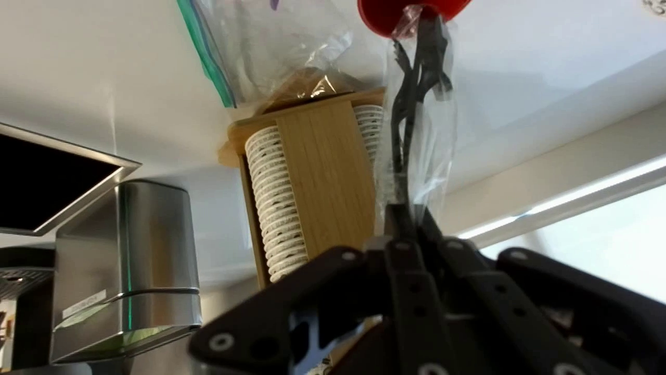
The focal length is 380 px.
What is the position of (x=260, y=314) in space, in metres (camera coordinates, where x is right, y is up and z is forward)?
(-0.018, -0.031, 0.094)

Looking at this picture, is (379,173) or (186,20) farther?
(186,20)

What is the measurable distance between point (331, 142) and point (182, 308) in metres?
0.318

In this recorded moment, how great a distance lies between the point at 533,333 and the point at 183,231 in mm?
588

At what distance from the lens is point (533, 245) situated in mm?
963

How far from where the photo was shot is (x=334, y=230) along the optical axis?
401 mm

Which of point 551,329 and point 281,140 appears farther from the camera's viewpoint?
point 281,140

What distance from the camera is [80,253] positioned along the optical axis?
23.17 inches

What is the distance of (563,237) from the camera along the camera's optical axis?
0.934m

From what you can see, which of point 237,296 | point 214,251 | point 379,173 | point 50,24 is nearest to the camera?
point 379,173

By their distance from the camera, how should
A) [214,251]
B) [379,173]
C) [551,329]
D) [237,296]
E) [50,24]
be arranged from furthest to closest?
[237,296]
[214,251]
[50,24]
[379,173]
[551,329]

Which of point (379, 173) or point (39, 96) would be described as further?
point (39, 96)

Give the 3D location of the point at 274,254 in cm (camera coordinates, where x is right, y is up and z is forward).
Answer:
(-6.8, -7.3, 42.4)

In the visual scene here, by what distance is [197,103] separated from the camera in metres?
0.452

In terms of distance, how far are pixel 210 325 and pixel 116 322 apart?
0.493m

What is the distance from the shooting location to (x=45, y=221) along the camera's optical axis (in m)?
0.606

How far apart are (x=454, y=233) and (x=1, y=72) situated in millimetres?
921

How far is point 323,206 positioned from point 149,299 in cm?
28.1

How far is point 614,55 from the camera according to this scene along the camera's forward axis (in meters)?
0.595

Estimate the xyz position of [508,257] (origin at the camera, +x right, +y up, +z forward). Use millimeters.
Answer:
(54, -21, 120)

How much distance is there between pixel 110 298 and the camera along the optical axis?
508 millimetres

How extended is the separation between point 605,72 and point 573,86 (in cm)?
5.0

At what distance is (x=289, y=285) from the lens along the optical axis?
0.344ft
